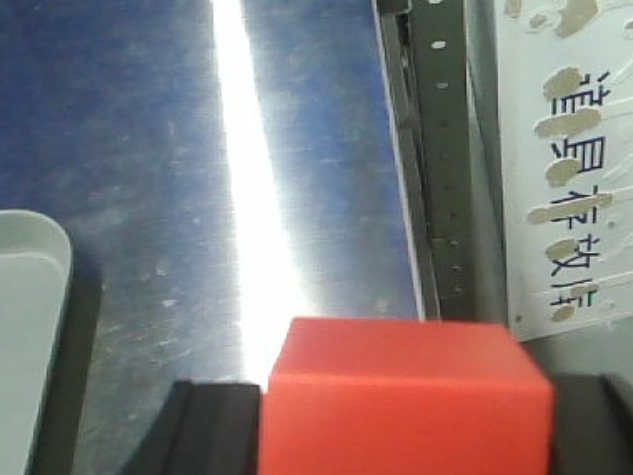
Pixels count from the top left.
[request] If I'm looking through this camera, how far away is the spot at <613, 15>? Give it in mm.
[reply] 799 mm.
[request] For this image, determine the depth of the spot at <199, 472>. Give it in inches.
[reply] 3.7 in.
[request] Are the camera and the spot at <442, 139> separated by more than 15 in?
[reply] Yes.
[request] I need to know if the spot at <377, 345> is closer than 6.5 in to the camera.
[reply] Yes.
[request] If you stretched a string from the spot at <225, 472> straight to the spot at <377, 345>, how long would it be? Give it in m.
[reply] 0.024 m.
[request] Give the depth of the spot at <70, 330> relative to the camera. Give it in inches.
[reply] 13.0 in.
